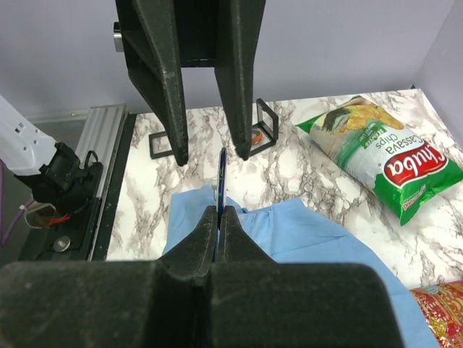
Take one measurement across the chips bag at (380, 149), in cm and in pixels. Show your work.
Physical size ≈ 22.5 cm
Edges: (337, 108), (431, 197)
Size in the image = √((431 − 337)² + (197 − 108)²) = 129 px
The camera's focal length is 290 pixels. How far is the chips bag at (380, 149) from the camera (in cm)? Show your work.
Distance = focal length × physical size / size in the image = 290 × 22.5 / 129 = 50.6 cm
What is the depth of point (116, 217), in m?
0.547
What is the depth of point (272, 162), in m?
0.594
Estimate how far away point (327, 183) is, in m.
0.554
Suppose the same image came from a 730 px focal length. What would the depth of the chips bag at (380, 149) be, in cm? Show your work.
Distance = focal length × physical size / size in the image = 730 × 22.5 / 129 = 127.3 cm
